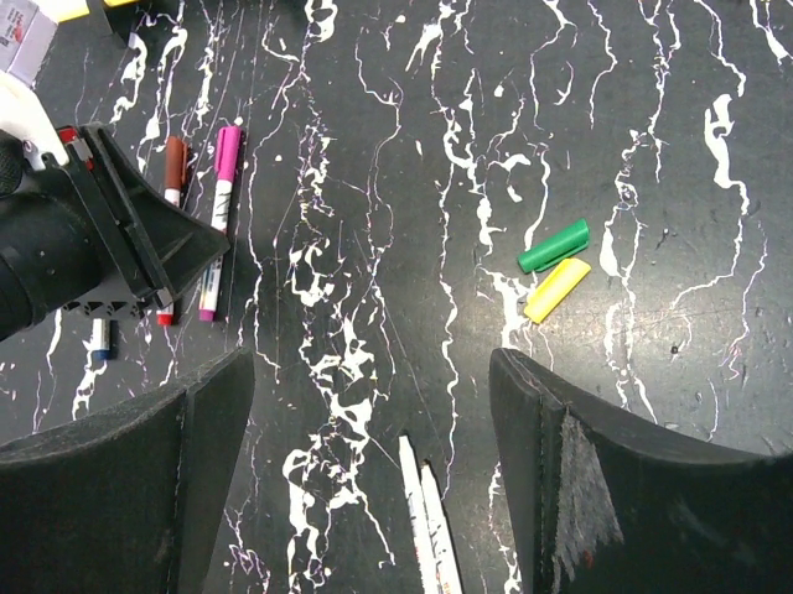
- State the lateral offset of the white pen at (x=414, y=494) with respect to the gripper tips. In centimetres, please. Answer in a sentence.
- Measured sideways from the fingers, the position of the white pen at (x=414, y=494) is 1.8 cm right.
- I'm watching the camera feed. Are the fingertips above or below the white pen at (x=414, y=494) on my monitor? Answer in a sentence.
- In the photo, the fingertips are above the white pen at (x=414, y=494).
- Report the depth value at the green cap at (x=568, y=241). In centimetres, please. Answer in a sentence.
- The camera is separated from the green cap at (x=568, y=241) by 26.6 cm.
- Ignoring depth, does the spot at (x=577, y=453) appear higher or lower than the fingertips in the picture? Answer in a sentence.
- The spot at (x=577, y=453) is lower in the picture.
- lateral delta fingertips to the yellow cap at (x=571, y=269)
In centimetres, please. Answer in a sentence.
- For the fingers to line up with the yellow cap at (x=571, y=269), the hand should shift 10.4 cm right.
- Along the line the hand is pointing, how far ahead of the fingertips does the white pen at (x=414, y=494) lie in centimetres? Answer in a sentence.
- The gripper's remaining advance to be level with the white pen at (x=414, y=494) is 0.9 cm.
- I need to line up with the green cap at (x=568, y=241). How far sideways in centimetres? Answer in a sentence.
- The TCP must translate sideways to align with the green cap at (x=568, y=241), by 10.3 cm right.
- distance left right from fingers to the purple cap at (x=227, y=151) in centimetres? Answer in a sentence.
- For the fingers to line up with the purple cap at (x=227, y=151), the hand should shift 10.8 cm left.
